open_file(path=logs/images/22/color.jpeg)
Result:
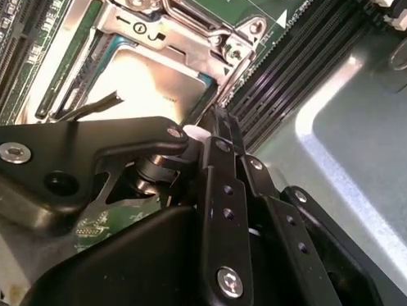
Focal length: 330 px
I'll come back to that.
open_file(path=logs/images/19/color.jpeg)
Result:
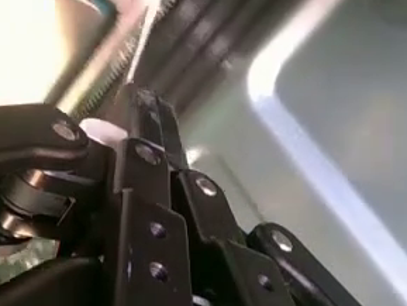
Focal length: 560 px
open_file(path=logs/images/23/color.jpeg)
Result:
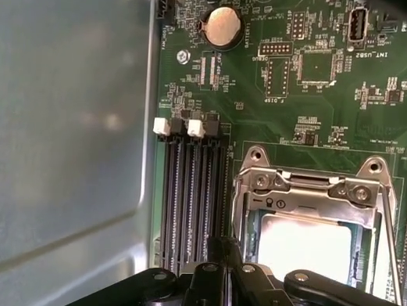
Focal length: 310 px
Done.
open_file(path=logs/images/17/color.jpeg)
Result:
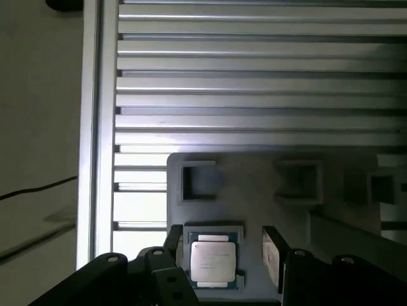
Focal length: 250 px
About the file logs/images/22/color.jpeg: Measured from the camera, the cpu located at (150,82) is 123 mm away.
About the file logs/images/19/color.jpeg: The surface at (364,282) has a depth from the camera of 165 mm.
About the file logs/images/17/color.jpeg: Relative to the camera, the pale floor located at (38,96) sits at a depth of 1104 mm.
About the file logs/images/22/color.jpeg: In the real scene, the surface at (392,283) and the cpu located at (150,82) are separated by 101 mm, point to point.
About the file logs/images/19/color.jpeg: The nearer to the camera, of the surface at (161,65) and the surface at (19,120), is the surface at (19,120).
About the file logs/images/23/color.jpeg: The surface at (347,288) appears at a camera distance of 100 mm.
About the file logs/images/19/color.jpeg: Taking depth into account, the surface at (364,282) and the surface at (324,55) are 73 mm apart.
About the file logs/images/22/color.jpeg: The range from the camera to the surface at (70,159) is 76 mm.
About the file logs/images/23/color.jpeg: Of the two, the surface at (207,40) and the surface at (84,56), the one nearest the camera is the surface at (84,56).
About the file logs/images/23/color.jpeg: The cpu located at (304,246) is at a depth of 148 mm.
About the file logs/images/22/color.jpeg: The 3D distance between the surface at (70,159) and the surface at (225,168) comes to 48 mm.
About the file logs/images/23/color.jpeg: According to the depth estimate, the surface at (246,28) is 160 mm from the camera.
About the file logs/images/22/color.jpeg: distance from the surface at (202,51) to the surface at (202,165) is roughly 47 mm
